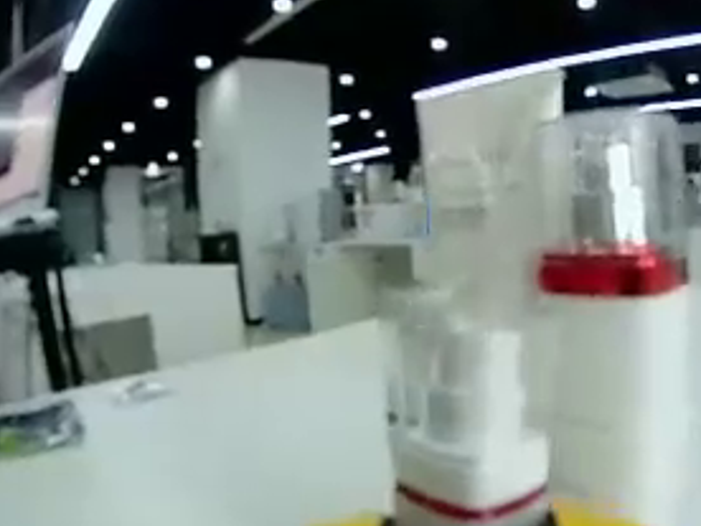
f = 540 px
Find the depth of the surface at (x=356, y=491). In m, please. Roughly 0.265 m.
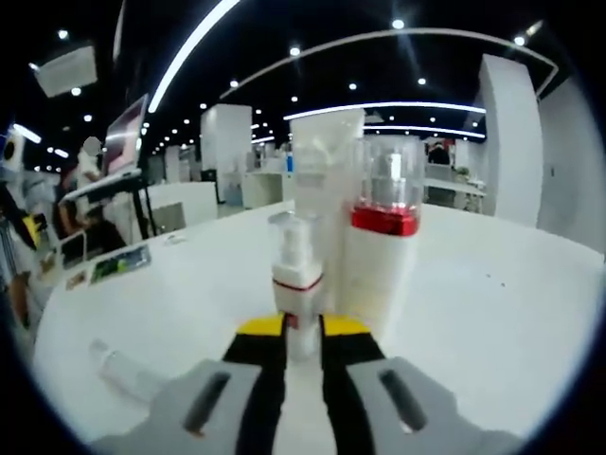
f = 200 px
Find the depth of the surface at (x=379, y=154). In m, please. Roughly 0.094 m.
